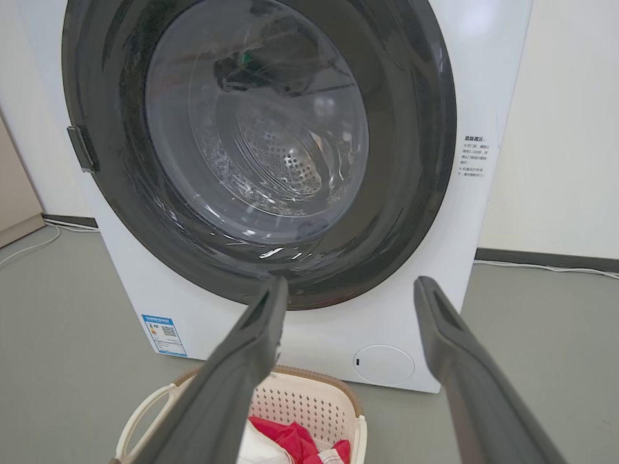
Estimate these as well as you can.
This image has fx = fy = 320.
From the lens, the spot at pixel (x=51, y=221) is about 1.524m away.
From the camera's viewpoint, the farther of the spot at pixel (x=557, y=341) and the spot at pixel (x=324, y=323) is the spot at pixel (x=557, y=341).
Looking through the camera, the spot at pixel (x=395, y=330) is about 0.546m away.
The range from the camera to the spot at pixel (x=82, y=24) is 0.422m.
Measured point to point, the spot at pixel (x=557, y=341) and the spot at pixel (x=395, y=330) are 0.510m apart.
